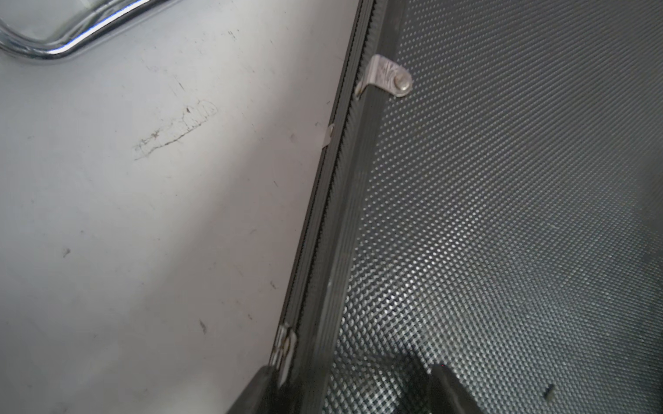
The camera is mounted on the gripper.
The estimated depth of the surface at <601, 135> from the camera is 143 mm.
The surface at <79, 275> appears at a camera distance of 107 mm.
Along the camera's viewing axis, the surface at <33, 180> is 104 mm out.
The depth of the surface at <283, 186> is 137 mm.
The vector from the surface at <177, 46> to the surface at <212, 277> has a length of 97 mm.
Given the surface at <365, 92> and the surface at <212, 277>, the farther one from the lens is the surface at <212, 277>.
